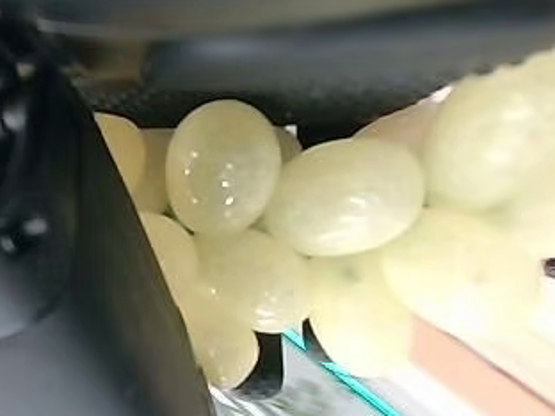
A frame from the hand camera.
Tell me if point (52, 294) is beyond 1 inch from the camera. Yes
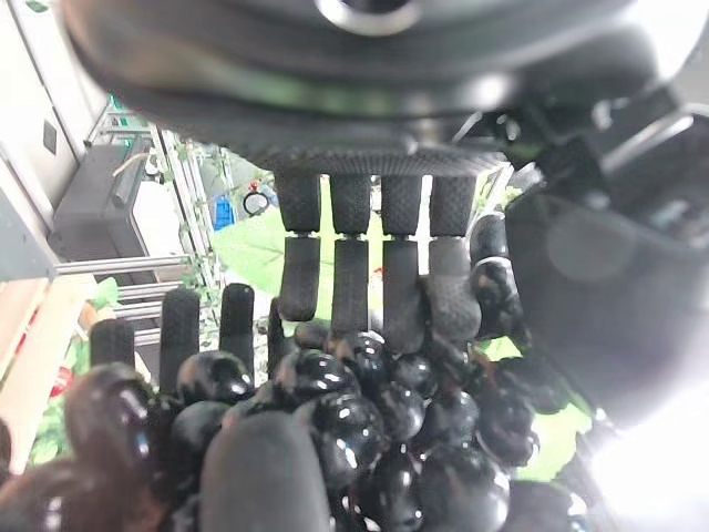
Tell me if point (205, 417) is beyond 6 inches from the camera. No
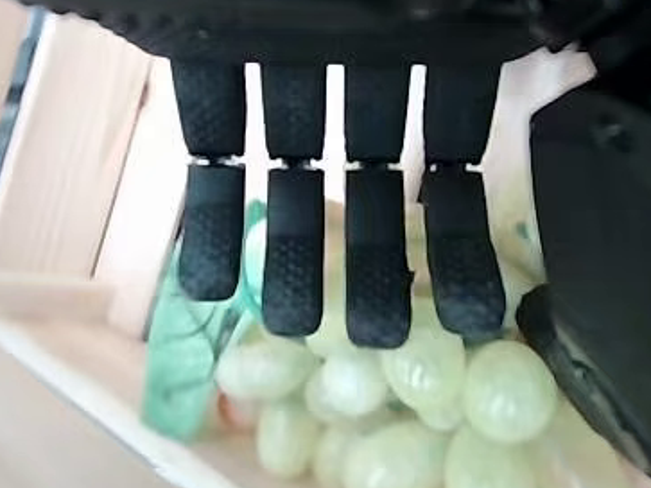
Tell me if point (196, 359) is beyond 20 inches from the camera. No
